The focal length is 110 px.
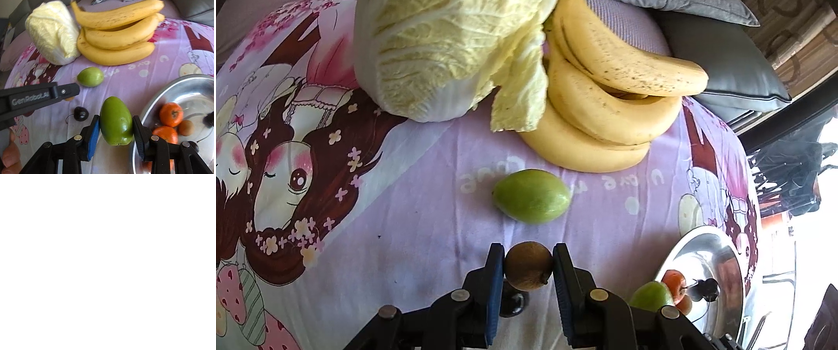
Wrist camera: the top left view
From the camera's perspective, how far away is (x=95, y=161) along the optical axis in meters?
0.15

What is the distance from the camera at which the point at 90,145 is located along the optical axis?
73mm

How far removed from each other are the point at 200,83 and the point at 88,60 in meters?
0.24

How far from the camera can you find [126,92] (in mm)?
185

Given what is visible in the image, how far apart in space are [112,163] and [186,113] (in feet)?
0.49

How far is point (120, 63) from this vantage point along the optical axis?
0.21m

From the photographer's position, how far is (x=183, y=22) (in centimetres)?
23.2

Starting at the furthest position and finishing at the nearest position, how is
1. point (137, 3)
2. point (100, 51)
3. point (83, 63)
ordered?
point (83, 63), point (100, 51), point (137, 3)

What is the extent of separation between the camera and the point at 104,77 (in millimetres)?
216

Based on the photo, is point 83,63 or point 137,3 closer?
point 137,3

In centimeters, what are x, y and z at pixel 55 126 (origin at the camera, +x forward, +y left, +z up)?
(19.9, 11.2, -8.2)

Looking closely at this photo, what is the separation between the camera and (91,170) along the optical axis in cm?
13.9

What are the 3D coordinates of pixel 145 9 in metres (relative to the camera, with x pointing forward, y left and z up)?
(0.147, -0.066, 0.142)

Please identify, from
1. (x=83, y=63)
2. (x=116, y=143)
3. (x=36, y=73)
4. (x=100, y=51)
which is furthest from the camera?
(x=36, y=73)

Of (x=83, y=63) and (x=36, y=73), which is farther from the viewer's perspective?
(x=36, y=73)

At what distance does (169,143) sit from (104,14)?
0.21 meters

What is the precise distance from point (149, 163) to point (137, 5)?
0.26 m

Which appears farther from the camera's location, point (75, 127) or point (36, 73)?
point (36, 73)

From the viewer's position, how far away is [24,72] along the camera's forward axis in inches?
12.80

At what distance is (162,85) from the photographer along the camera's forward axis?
0.17 m

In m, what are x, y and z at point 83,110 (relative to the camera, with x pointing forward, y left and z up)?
(0.183, 0.042, -0.041)

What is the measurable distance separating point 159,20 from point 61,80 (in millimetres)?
276

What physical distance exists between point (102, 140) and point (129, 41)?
0.18 meters
